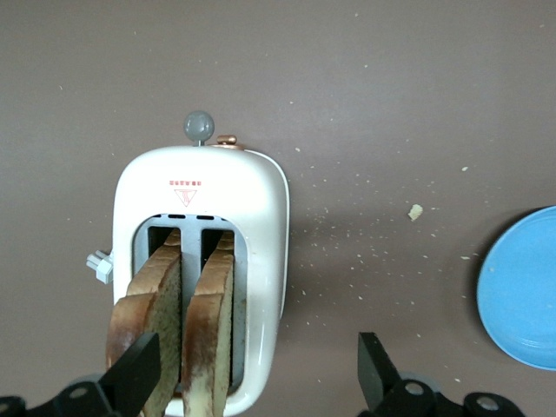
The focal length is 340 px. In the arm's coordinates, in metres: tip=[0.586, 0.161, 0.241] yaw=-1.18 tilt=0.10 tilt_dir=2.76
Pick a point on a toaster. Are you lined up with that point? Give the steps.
Toaster: pixel (203, 190)
Going straight down, the gripper lands at: (275, 273)
Offset right in the image ≈ -0.050 m
Offset up in the image ≈ 0.065 m
Image right, in the arm's axes = (cos(yaw), sin(yaw)) = (cos(-1.18), sin(-1.18)) = (0.381, -0.925)
Image up, in the arm's axes = (-sin(yaw), cos(yaw)) = (0.925, 0.381)
Move = offset right × image right + offset up × image up = -0.050 × (0.381, -0.925) + 0.065 × (0.925, 0.381) = (0.041, 0.071) m
Target = tip + move = (0.586, 0.161) + (0.041, 0.071) = (0.627, 0.232) m
Distance to move = √(0.041² + 0.071²) = 0.082 m
Lined up (within 0.02 m)? 0.082 ≥ 0.02, so no
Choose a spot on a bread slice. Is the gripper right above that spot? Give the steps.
Bread slice: pixel (151, 304)
Going straight down, the gripper lands at: (275, 273)
Offset right in the image ≈ -0.071 m
Offset up in the image ≈ 0.000 m
Image right, in the arm's axes = (cos(yaw), sin(yaw)) = (cos(-1.18), sin(-1.18)) = (0.381, -0.925)
Image up, in the arm's axes = (-sin(yaw), cos(yaw)) = (0.925, 0.381)
Move = offset right × image right + offset up × image up = -0.071 × (0.381, -0.925) + 0.000 × (0.925, 0.381) = (-0.027, 0.066) m
Target = tip + move = (0.586, 0.161) + (-0.027, 0.066) = (0.559, 0.227) m
Distance to move = √((-0.027)² + 0.066²) = 0.071 m
Lined up (within 0.02 m)? 0.071 ≥ 0.02, so no
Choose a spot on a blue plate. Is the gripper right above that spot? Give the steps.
Blue plate: pixel (516, 290)
Going straight down, the gripper lands at: (275, 273)
Offset right in the image ≈ 0.276 m
Offset up in the image ≈ -0.073 m
Image right, in the arm's axes = (cos(yaw), sin(yaw)) = (cos(-1.18), sin(-1.18)) = (0.381, -0.925)
Image up, in the arm's axes = (-sin(yaw), cos(yaw)) = (0.925, 0.381)
Move = offset right × image right + offset up × image up = 0.276 × (0.381, -0.925) + (-0.073) × (0.925, 0.381) = (0.038, -0.283) m
Target = tip + move = (0.586, 0.161) + (0.038, -0.283) = (0.624, -0.122) m
Distance to move = √(0.038² + (-0.283)²) = 0.286 m
Lined up (within 0.02 m)? 0.286 ≥ 0.02, so no
